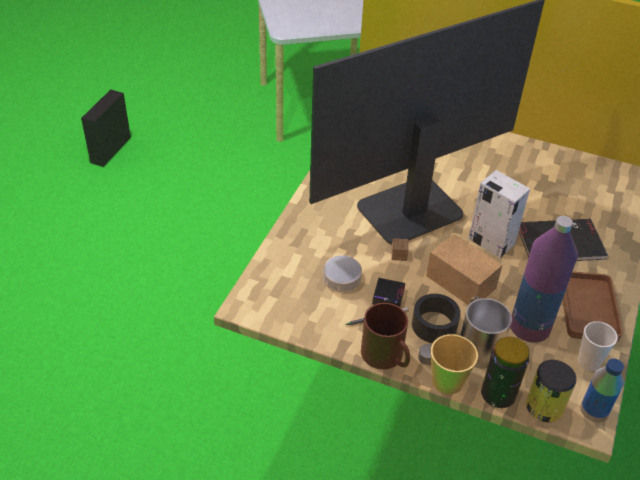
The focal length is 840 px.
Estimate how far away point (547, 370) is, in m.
1.583
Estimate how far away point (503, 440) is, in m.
2.347
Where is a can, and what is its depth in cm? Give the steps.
Pixel: (550, 390)
Edges: (540, 420), (561, 361)
Apparent size = √((561 - 540)² + (420 - 361)²) = 63 px
Real size ≈ 12.6 cm
Distance = focal length · real size / apparent size = 840 · 12.6 / 63 = 168.0 cm
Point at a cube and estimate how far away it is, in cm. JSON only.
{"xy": [399, 249], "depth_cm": 190.1}
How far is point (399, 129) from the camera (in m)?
1.824
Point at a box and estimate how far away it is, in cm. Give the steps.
Pixel: (498, 213)
Edges: (475, 207), (521, 220)
Apparent size = √((521 - 475)² + (220 - 207)²) = 48 px
Real size ≈ 10.4 cm
Distance = focal length · real size / apparent size = 840 · 10.4 / 48 = 182.0 cm
